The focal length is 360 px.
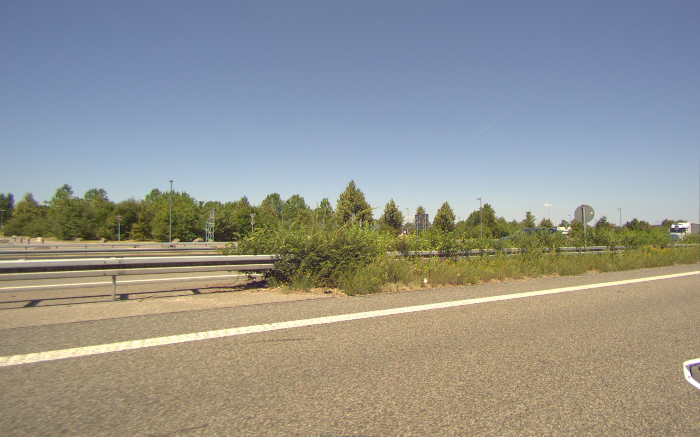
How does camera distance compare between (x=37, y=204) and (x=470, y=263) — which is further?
(x=37, y=204)

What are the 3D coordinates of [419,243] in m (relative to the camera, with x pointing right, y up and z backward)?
(1.90, -0.62, -10.20)

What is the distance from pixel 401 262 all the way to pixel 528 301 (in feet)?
9.83

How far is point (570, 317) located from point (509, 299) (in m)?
1.41

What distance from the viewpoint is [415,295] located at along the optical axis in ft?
23.7

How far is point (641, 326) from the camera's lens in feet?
17.4

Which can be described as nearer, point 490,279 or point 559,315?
point 559,315

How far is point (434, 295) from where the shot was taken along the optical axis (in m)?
7.36

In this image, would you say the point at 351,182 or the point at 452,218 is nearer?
the point at 351,182

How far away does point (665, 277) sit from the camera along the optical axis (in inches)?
409

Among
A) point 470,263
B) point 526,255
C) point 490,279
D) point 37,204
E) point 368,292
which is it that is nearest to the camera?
point 368,292

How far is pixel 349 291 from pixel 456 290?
2.41m

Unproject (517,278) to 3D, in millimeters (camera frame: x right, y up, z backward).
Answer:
(4510, -1500, -9803)

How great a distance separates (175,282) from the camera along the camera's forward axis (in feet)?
27.5

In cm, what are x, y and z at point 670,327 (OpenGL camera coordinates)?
(469, -150, -529)

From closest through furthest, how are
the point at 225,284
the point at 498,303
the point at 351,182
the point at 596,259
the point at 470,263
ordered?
1. the point at 498,303
2. the point at 225,284
3. the point at 470,263
4. the point at 596,259
5. the point at 351,182

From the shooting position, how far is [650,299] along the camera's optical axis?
723 centimetres

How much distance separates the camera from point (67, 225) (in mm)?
41691

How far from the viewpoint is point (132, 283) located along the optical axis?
8233 millimetres

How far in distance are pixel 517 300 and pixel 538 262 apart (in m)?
5.37

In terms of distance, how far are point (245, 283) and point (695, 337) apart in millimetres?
7755

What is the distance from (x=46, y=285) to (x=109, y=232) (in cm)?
3857

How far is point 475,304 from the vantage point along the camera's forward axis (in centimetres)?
655
